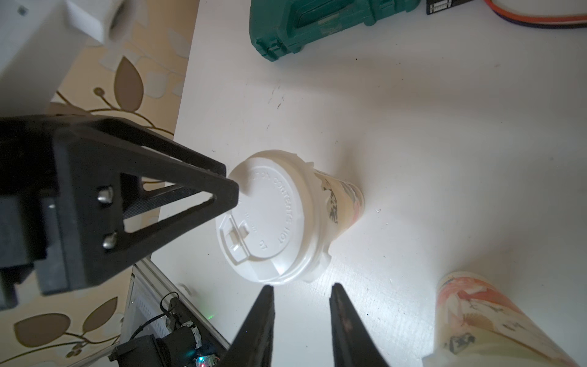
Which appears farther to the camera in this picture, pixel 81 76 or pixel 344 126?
pixel 81 76

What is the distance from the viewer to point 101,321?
594 millimetres

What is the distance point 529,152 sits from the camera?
0.663 feet

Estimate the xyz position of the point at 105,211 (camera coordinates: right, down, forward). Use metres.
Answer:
(-0.086, 0.013, 0.091)

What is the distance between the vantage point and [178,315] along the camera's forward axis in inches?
18.27

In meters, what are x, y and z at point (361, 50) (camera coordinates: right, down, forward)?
(0.090, -0.171, 0.292)

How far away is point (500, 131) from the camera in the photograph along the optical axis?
0.702ft

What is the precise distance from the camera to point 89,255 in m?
0.089

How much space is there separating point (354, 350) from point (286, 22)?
1.165 ft

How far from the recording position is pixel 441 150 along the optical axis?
23.8 centimetres

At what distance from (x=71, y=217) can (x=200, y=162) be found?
76mm

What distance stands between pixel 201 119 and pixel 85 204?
433 mm

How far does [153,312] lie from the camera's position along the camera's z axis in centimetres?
54.2

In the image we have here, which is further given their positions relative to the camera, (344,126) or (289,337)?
(289,337)

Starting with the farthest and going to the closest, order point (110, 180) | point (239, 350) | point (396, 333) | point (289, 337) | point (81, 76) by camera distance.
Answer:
point (81, 76)
point (289, 337)
point (396, 333)
point (110, 180)
point (239, 350)

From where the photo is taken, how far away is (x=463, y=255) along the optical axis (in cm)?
22.3

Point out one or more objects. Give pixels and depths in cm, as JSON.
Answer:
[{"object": "green case", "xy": [317, 23], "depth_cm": 29.1}, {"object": "leak-proof paper", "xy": [318, 266], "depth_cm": 14.3}]

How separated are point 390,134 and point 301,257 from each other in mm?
205
